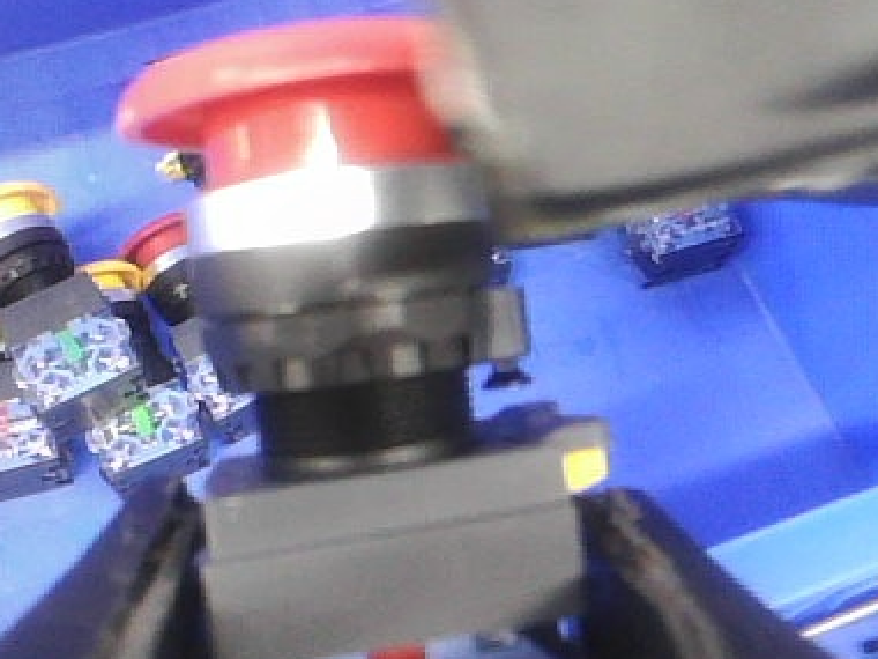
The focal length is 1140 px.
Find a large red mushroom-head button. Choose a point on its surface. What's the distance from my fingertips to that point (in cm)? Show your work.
Where the fingertips would meet: pixel (385, 633), depth ≈ 11.6 cm
Large red mushroom-head button: pixel (313, 91), depth ≈ 10.8 cm
Forward = object depth − fingertip depth = 10.8 − 11.6 = -0.8 cm
Right of the fingertips ≈ -0.7 cm
Down from the fingertips ≈ -5.4 cm
Total distance = √(forward² + right² + down²) = √((-0.8)² + (-0.7)² + (-5.4)²) = 5.5 cm
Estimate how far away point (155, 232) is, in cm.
40.1
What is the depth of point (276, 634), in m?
0.083
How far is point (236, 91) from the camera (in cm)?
10.7
